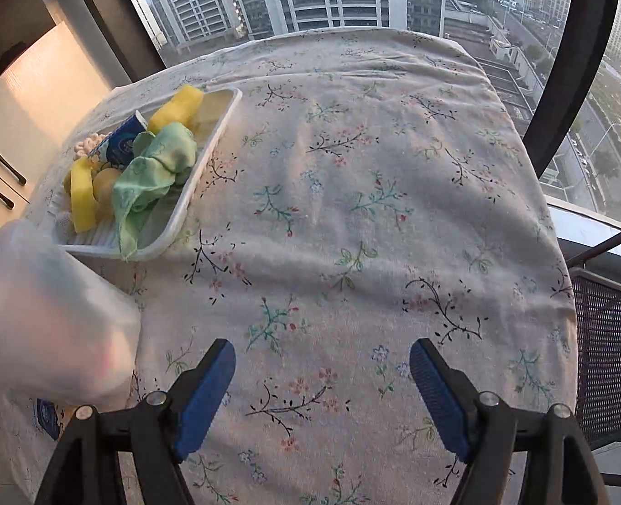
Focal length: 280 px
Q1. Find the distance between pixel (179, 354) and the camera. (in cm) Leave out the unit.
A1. 16.5

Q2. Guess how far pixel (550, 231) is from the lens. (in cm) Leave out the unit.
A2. 15.1

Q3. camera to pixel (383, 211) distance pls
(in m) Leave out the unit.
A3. 0.186

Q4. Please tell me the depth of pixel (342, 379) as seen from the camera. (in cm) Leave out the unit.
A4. 14.3

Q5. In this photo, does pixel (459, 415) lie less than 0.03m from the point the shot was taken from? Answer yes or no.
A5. No

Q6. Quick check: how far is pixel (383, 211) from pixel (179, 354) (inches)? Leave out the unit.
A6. 6.7

